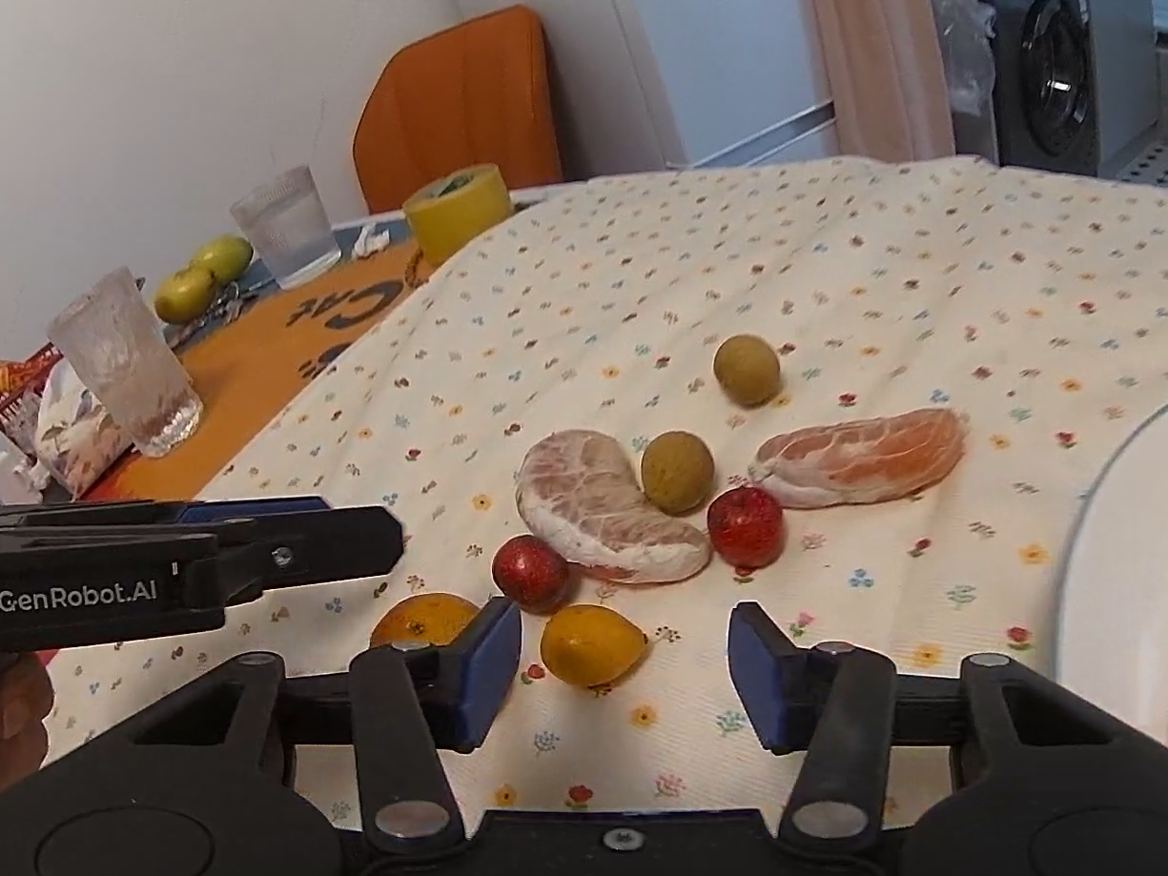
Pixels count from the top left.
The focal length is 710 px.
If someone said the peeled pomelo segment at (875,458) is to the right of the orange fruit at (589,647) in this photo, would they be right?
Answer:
yes
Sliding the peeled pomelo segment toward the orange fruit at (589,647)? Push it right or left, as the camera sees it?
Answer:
left
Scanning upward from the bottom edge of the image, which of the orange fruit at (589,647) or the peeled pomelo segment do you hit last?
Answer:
the peeled pomelo segment
